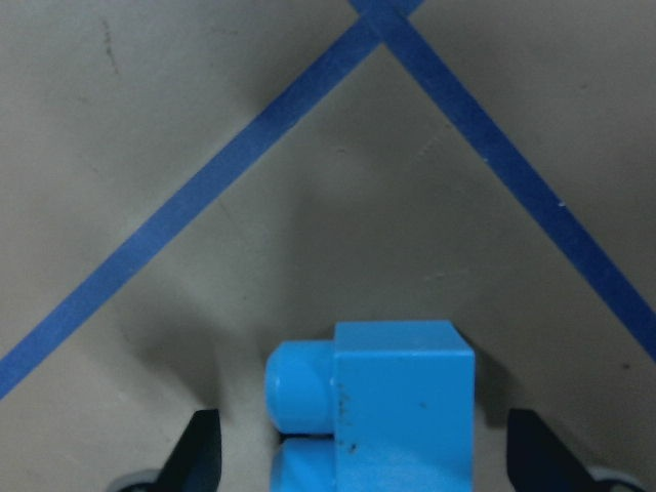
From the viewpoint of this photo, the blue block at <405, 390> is 125 millimeters away.
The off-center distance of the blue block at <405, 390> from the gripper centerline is 7 millimeters right.
